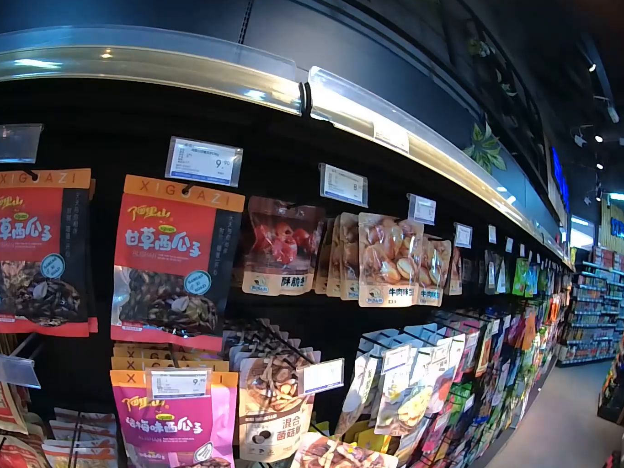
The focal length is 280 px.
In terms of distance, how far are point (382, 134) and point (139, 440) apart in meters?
0.543

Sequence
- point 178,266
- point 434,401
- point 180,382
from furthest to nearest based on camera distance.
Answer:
point 434,401 > point 178,266 > point 180,382

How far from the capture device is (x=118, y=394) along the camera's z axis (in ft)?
0.896

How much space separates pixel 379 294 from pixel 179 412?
36.6cm

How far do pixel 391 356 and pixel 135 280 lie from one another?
42.8cm

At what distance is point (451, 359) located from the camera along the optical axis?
70.9 cm

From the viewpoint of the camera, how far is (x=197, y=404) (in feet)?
1.047

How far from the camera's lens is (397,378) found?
0.578m

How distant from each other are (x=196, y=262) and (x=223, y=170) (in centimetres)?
15.0

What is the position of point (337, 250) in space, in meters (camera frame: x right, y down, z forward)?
(0.048, 0.030, 0.533)

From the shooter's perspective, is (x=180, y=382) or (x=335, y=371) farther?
(x=335, y=371)

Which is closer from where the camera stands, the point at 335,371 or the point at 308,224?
the point at 335,371

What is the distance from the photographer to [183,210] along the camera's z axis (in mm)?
357

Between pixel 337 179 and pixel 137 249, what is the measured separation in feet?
0.921

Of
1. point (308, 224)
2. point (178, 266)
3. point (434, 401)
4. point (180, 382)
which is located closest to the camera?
point (180, 382)

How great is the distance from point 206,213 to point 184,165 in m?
0.128

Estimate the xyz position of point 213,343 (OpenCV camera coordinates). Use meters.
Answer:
(-0.146, 0.165, 0.381)

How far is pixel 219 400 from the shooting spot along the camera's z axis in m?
0.338

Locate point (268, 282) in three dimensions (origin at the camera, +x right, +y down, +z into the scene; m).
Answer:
(-0.069, 0.078, 0.440)

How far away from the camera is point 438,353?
0.536 metres

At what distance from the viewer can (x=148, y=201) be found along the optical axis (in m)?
0.332

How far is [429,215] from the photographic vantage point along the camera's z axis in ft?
1.538
